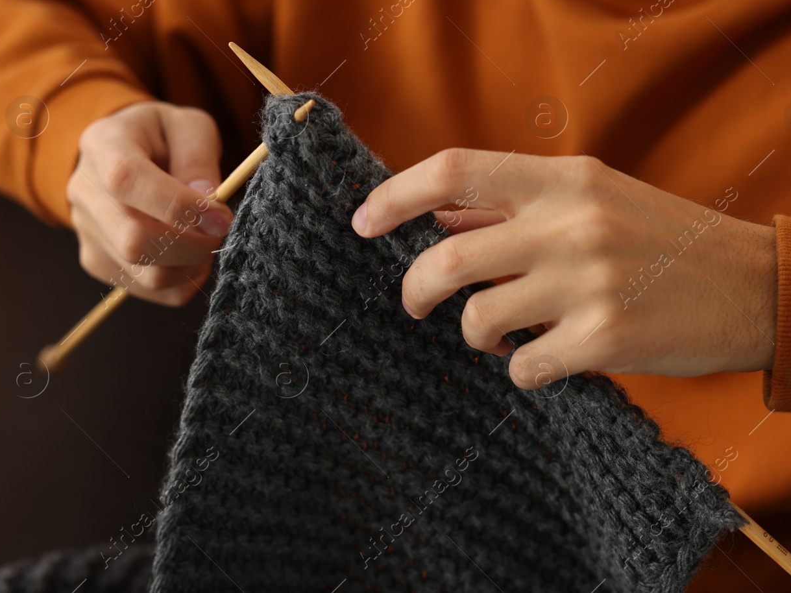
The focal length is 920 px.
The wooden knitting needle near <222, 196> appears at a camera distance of 0.389 m.
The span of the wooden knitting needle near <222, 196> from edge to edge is 0.007 m.
